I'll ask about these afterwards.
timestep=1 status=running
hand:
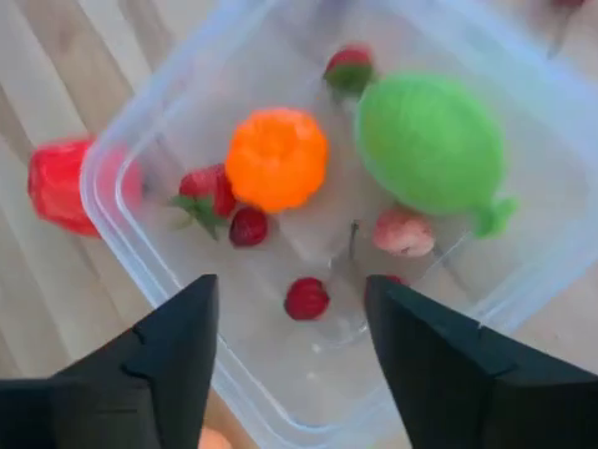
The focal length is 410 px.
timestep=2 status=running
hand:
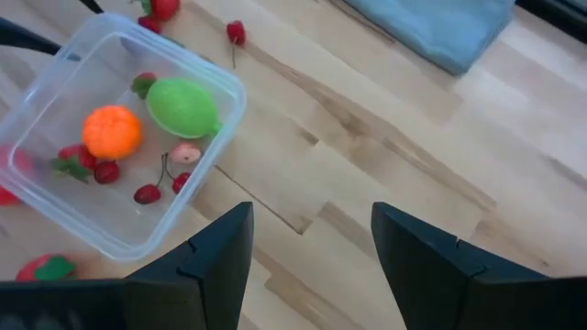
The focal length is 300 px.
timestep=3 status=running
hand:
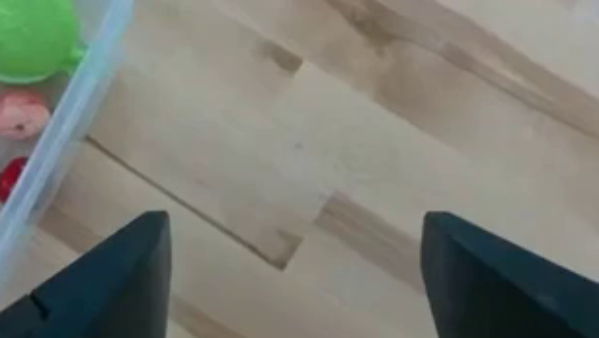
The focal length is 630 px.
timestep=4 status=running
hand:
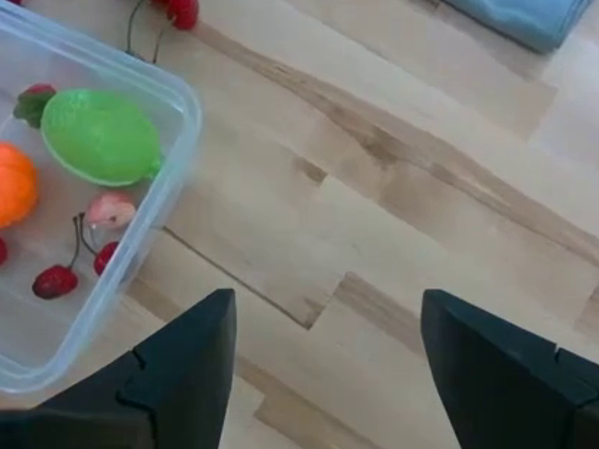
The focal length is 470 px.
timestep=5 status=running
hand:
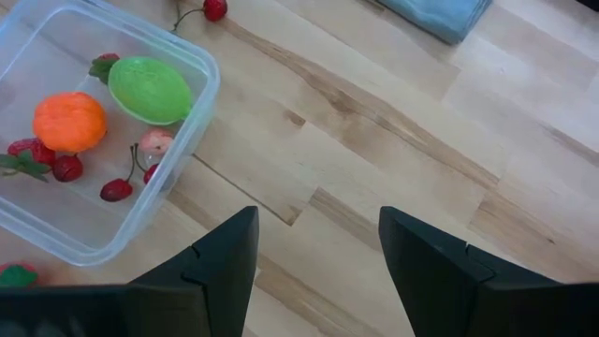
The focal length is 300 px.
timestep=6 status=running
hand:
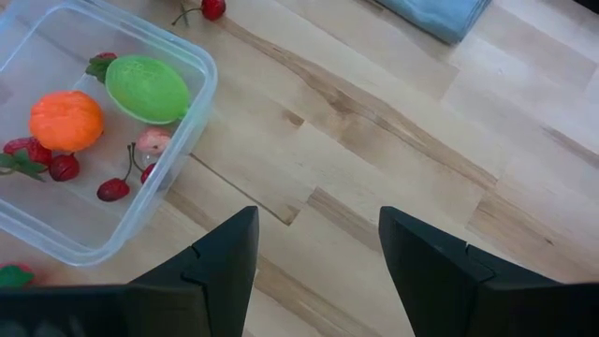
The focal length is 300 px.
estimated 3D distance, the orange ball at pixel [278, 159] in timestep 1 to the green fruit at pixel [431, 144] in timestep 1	0.067 metres.
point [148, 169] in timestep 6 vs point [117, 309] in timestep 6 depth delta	0.220 metres.
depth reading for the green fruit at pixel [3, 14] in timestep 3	0.247 metres.
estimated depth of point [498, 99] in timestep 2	0.319 metres.
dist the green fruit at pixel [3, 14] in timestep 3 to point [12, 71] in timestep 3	0.026 metres.
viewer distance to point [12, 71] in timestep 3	0.262 metres.
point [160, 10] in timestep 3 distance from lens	0.302 metres.
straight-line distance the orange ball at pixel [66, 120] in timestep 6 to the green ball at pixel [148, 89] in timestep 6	0.071 metres.
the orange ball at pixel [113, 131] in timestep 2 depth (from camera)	0.269 metres.
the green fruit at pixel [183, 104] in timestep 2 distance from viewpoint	0.264 metres.
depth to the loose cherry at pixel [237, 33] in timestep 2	0.322 metres.
